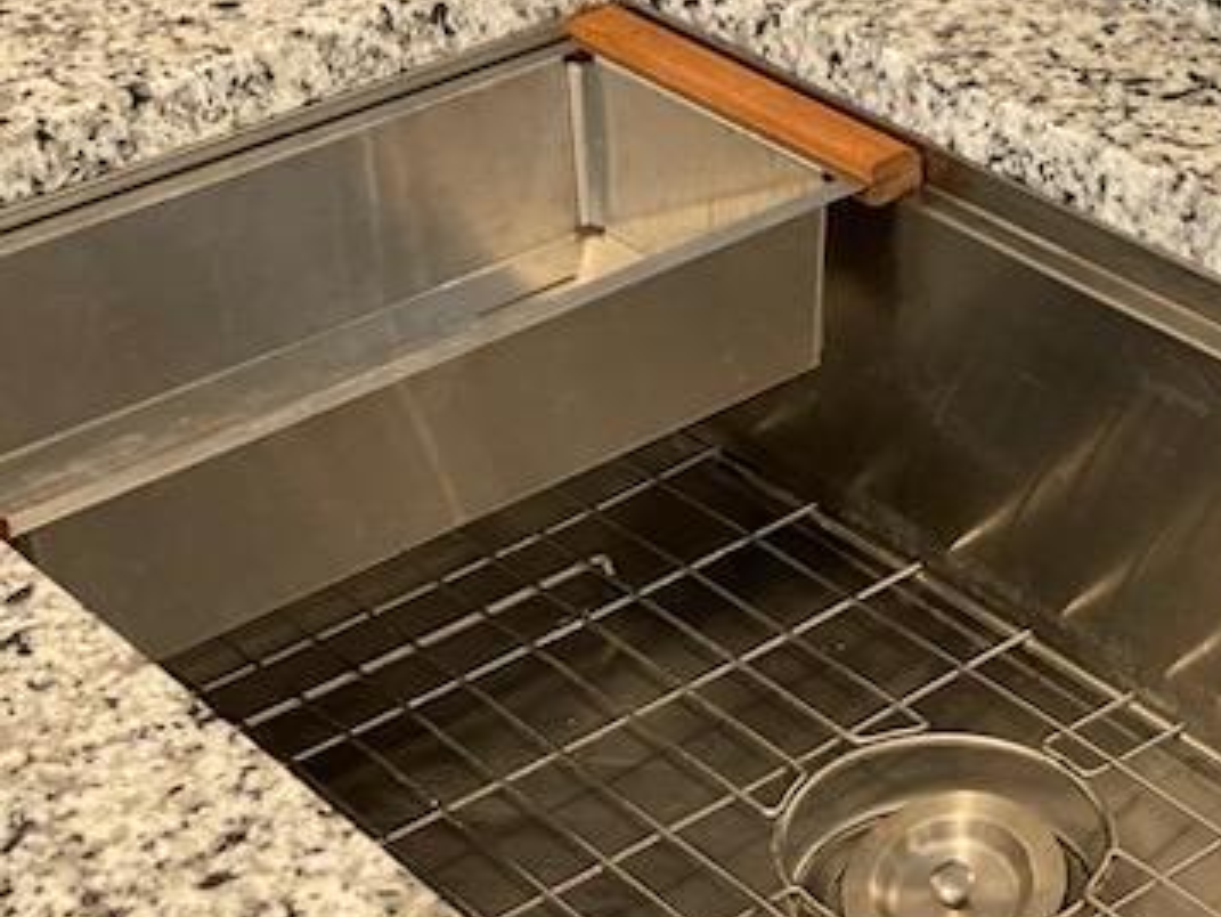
Camera-to-wooden handle near (754, 100) range, in meters? A rough figure will do. Answer in JSON.
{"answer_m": 1.8}

Find the depth of the stainless steel drain strainer. Answer in meters. A rough figure will do. Answer in JSON.
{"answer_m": 1.7}

Q: distance between the stainless steel drain strainer near (942, 863) and the wooden handle near (754, 100), in meters? A rough figure will do. Answer in JSON.
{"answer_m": 0.3}

